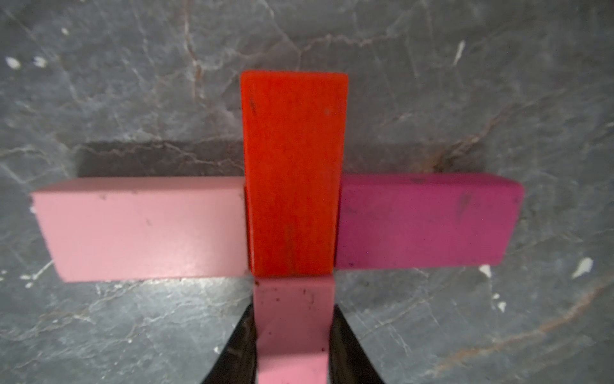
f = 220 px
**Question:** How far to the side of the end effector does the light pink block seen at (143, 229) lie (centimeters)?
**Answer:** 4.6 centimeters to the left, more or less.

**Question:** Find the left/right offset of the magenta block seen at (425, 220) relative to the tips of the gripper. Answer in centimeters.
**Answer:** Something like 4.1 centimeters to the right.

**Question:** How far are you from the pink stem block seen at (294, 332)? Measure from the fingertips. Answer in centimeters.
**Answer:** Estimated at 1.8 centimeters.

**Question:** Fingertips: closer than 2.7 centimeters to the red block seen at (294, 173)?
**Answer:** no

